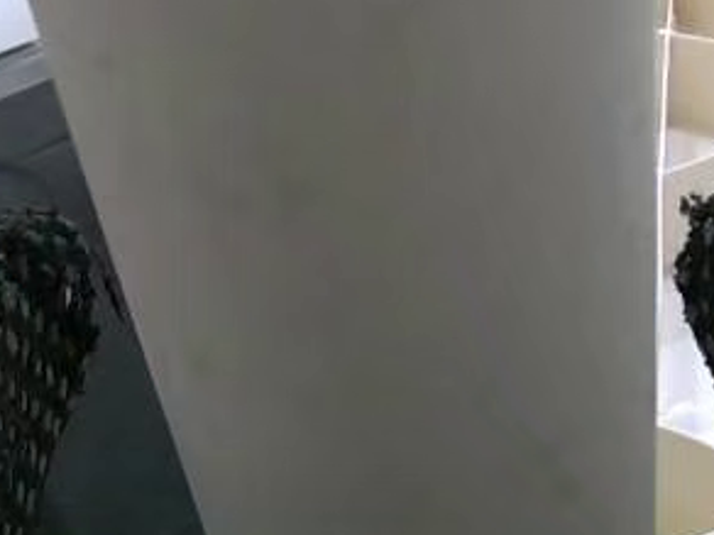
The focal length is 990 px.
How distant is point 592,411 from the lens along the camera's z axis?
9.1 centimetres

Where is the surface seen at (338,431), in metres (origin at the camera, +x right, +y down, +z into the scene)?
(-0.002, 0.013, 0.083)

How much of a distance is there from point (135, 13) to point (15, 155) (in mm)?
422

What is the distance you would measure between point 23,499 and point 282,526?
24 millimetres

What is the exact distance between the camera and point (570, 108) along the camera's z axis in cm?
7.7

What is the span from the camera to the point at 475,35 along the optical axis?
65 millimetres

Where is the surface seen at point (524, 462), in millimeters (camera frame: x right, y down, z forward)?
(14, 17, 87)

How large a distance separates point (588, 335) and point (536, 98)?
2.6 centimetres

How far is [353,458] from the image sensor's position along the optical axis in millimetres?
84

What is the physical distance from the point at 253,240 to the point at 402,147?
0.014m

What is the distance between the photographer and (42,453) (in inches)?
3.36

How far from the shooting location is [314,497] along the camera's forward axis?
8.8cm

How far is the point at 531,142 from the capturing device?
72 mm

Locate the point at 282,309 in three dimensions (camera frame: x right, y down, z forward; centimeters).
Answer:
(-0.6, 0.3, 7.7)

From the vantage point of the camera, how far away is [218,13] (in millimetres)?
63

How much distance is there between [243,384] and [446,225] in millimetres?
25

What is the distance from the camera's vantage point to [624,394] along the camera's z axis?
0.094 meters
